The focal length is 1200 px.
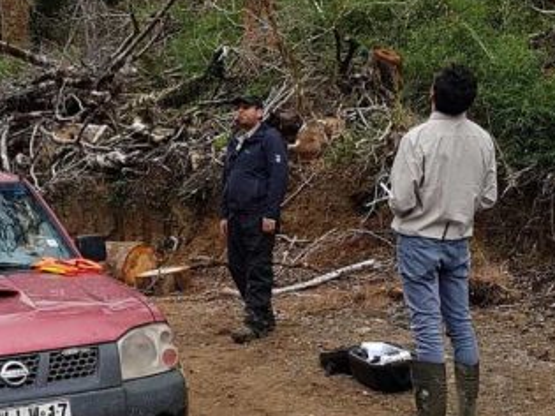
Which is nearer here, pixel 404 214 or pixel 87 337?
pixel 87 337

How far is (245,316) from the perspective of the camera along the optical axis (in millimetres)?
9855

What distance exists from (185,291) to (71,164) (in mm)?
2980

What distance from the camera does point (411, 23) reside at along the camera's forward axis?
13.7 meters

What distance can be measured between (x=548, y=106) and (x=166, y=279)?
403cm

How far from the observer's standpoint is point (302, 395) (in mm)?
8191

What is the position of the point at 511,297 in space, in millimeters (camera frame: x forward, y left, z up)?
(10460, -1975, -756)

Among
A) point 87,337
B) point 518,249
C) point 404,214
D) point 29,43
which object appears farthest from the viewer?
point 29,43

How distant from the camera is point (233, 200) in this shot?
946 cm

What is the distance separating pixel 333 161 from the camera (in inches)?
502

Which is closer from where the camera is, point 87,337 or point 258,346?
point 87,337

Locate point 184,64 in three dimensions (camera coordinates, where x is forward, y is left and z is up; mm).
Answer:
(15569, 1210, 1863)

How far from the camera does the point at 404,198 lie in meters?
6.95

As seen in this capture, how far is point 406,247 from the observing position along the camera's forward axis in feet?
23.1

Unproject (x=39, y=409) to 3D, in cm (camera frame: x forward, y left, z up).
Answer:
(535, 107, -91)

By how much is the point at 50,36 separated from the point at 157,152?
12.8 meters

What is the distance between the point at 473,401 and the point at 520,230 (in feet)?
14.5

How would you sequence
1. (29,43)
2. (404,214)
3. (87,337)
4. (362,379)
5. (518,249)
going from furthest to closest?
(29,43)
(518,249)
(362,379)
(404,214)
(87,337)

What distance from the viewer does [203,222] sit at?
44.8 ft

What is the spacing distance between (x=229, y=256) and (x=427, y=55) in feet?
14.0

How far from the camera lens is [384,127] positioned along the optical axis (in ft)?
41.4

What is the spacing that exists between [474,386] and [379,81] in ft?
22.0

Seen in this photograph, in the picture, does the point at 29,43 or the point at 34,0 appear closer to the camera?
the point at 29,43
